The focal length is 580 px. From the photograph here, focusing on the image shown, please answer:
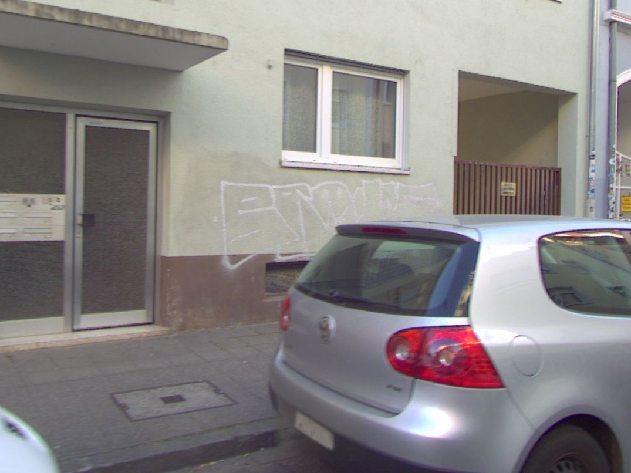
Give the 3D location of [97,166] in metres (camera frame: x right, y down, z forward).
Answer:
(-2.15, -0.65, 5.47)

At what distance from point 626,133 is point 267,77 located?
9588 mm

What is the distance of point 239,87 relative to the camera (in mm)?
6141

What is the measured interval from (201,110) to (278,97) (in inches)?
44.2

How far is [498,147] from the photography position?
11.4 m

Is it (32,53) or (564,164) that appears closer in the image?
(32,53)

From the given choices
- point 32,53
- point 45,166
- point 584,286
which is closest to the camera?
point 584,286

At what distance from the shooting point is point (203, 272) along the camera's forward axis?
6.01m

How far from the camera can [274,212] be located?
6.55m

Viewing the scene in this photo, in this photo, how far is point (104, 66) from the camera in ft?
17.3

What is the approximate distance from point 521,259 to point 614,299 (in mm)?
612

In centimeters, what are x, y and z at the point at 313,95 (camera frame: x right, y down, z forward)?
(-3, -164, 697)

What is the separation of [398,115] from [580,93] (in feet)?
13.3

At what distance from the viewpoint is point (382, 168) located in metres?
7.45

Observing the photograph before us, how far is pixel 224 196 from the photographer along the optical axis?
6152 millimetres

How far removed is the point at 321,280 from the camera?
3322 mm

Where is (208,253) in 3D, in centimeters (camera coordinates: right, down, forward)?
(-116, 18, 608)

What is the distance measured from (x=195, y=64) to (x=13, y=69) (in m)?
1.77

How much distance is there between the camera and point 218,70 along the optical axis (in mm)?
5966

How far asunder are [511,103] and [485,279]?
933 centimetres

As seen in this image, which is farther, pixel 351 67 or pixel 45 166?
pixel 351 67

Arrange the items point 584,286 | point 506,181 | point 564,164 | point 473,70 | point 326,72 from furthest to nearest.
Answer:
point 564,164 > point 506,181 > point 473,70 > point 326,72 > point 584,286

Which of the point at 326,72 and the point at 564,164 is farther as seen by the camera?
the point at 564,164
